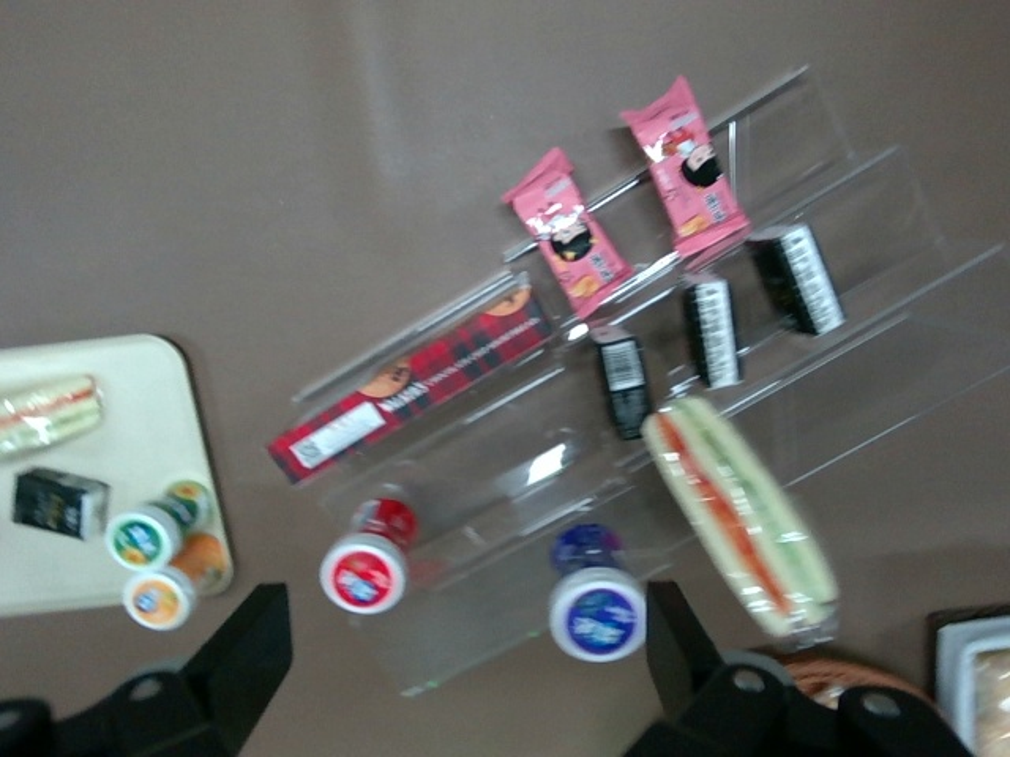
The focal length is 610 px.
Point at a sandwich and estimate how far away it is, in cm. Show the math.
Location: (48, 413)
Endpoints: (38, 387), (56, 442)
Size in pixels = √((56 - 38)² + (442 - 387)²) = 58 px
Real size ≈ 5.5 cm
Distance from the camera = focal length × real size / size in pixels = 610 × 5.5 / 58 = 57.8 cm
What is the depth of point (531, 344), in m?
0.444
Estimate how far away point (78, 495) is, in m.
0.562
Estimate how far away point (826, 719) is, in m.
0.093
